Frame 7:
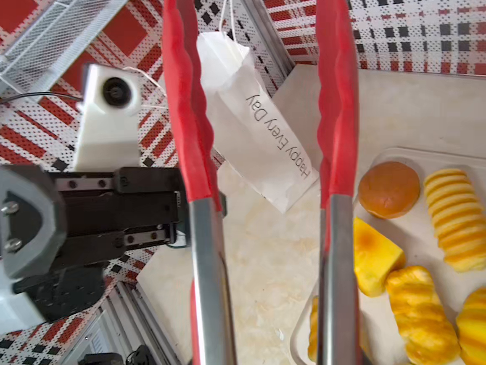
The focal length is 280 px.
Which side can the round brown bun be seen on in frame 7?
right
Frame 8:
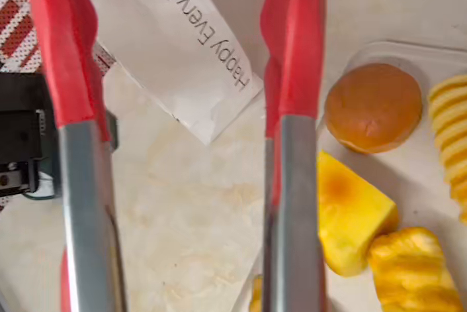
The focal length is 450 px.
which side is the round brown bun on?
right
